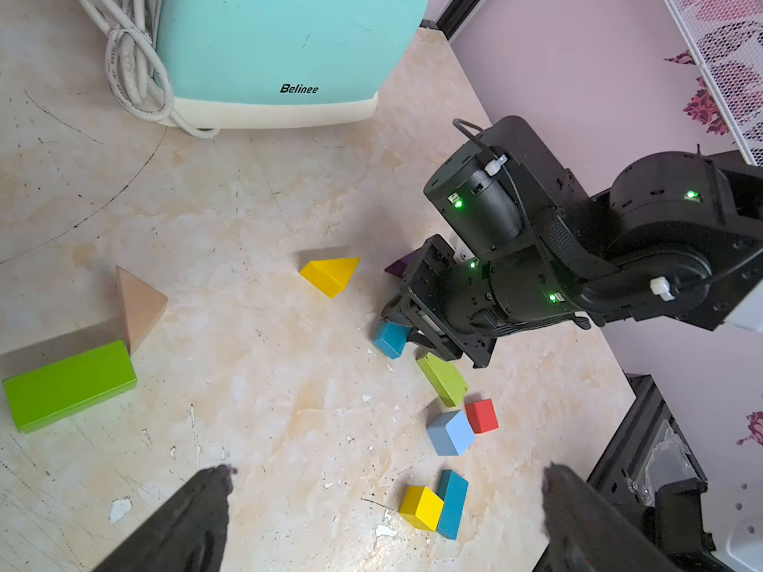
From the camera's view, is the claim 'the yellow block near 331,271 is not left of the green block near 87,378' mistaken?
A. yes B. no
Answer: B. no
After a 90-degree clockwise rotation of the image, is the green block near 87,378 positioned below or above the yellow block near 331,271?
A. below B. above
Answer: B. above
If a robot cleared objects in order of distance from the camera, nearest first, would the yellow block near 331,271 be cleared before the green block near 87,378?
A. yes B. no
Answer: B. no
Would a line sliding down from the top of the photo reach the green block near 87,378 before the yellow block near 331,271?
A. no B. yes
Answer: A. no
